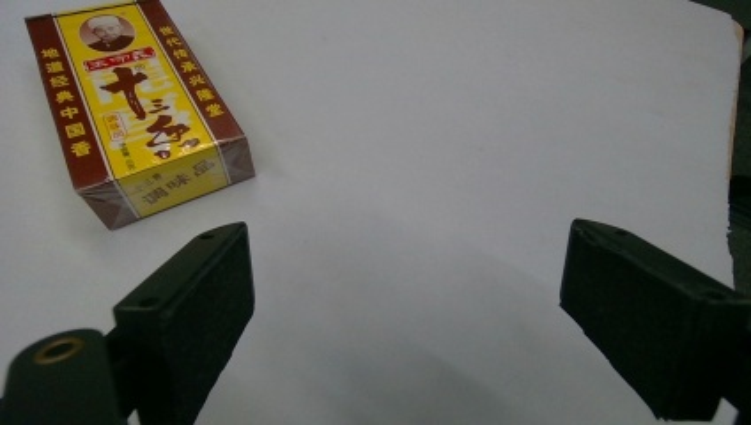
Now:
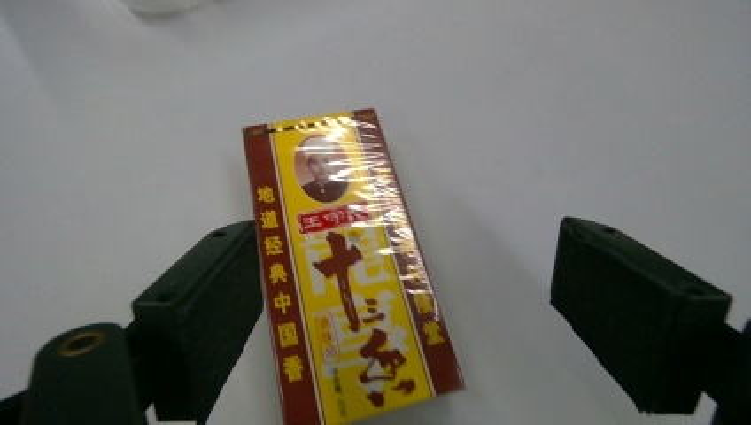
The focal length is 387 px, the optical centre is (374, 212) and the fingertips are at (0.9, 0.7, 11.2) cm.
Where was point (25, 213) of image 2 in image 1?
out of view
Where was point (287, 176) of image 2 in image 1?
[73, 40]
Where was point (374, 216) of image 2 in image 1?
[158, 54]
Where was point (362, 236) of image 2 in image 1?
[147, 66]
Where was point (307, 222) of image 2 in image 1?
[93, 64]
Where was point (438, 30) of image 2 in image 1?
out of view
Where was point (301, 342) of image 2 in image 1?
[89, 132]
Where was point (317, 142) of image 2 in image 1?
[102, 19]
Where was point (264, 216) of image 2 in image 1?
[50, 66]
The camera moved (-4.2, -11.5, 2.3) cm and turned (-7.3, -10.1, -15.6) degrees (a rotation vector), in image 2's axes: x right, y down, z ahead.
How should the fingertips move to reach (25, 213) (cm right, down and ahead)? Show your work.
Match in image 1: out of view, so can't triangulate
Depth by eye ≈ 16.4 cm
Right of the camera ≈ -15.0 cm
Down from the camera ≈ 0.1 cm
From the fingertips = (right, down, depth) - fingertips = (-15.0, 0.1, 16.4) - (0.9, 0.7, 11.2) = (-15.9, -0.6, 5.2) cm
Between the fingers? no
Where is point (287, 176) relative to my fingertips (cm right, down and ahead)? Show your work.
Match in image 1: (73, 40)
Lens distortion: small
Without the rotation = (73, 40) rotated by (7.3, 10.1, 15.6) degrees = (211, -66)
Parallax in y = -66 - 176 = -242 px
Pixels from centre = -66 - 212 = -278 px
Depth = (focal length * move down - pixels from centre * move ahead) / parallax = (387 * (-11.5) - (-278) * 2.3) / (-242) = (-4450.5 - (-639.4)) / (-242) = -3811.1 / (-242) = 15.7 cm
Right of the camera = (x - centre x) * depth / focal length = (287 - 374) * 15.7 / 387 = -3.5 cm
Down from the camera = (y - centre y) * depth / focal length = (176 - 212) * 15.7 / 387 = -1.5 cm
From the fingertips = (right, down, depth) - fingertips = (-3.5, -1.5, 15.7) - (0.9, 0.7, 11.2) = (-4.4, -2.2, 4.5) cm
Between the fingers? no
